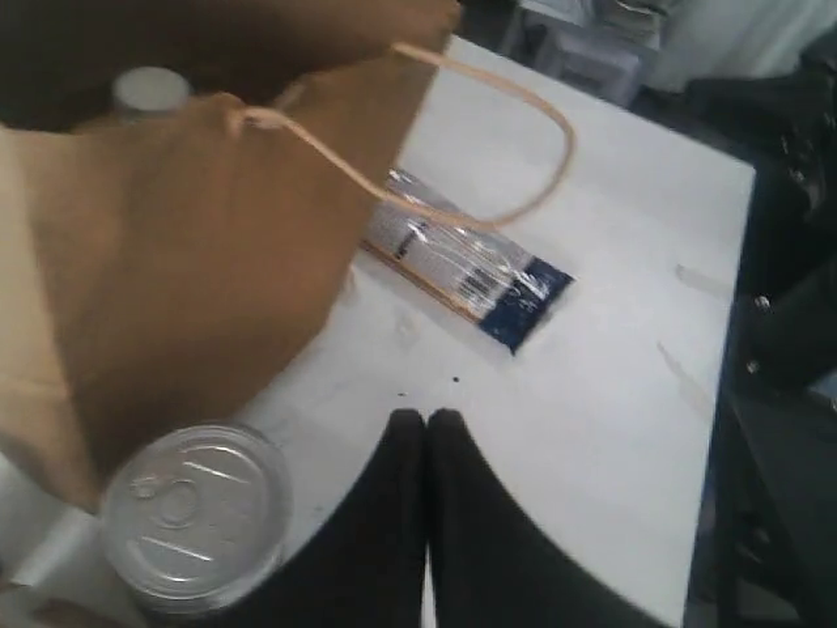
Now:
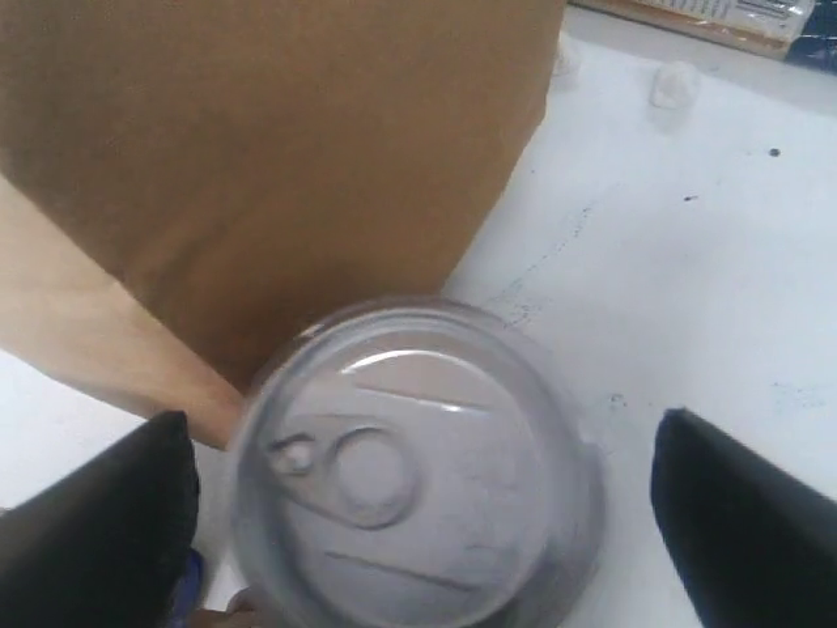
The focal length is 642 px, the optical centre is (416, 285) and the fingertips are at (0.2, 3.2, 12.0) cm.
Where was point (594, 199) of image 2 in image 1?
[348, 379]
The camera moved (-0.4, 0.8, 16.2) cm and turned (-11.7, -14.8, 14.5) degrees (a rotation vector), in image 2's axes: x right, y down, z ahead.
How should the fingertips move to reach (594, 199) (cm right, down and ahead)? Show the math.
Same point in image 1: (348, 379)
Lens distortion: small
With the camera's turn undone = (348, 379) rotated by (11.7, 14.8, -14.5) degrees = (523, 241)
Disparity in x = 523 - 594 = -71 px
Pixels from centre = 523 - 416 = 107 px
Depth = (focal length × move right - pixels from centre × move ahead) / disparity = (642 × (-0.4) - 107 × 16.2) / (-71) = (-256.8 - 1733.4) / (-71) = -1990.2 / (-71) = 28.0 cm
Right of the camera = (x - centre x) × depth / focal length = (594 - 416) × 28.0 / 642 = 7.8 cm
Down from the camera = (y - centre y) × depth / focal length = (199 - 285) × 28.0 / 642 = -3.8 cm
Offset = (right, down, depth) - fingertips = (7.8, -3.8, 28.0) - (0.2, 3.2, 12.0) = (7.6, -7.0, 16.0) cm
Would the fingertips close on that exact spot? no
